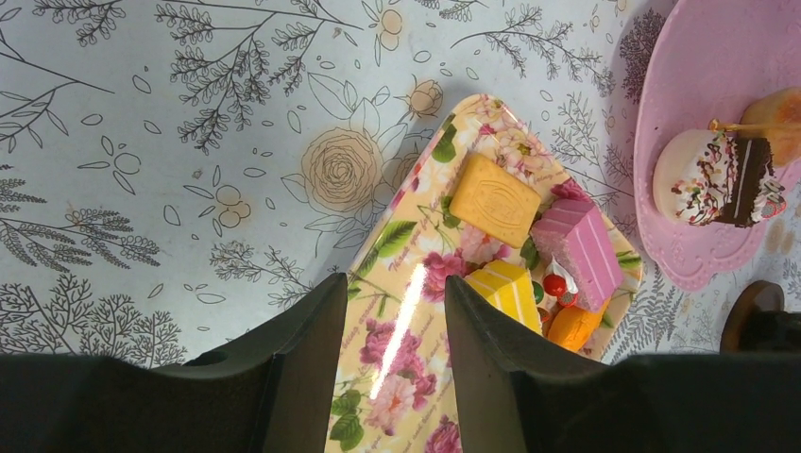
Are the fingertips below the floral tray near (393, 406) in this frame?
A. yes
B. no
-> B
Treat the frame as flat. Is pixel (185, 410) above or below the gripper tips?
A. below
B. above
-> A
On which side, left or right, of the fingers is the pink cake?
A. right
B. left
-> A
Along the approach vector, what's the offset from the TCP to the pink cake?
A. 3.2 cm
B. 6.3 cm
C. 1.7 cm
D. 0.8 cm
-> B
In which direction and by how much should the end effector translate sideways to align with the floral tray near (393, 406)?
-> 0.3 cm to the left
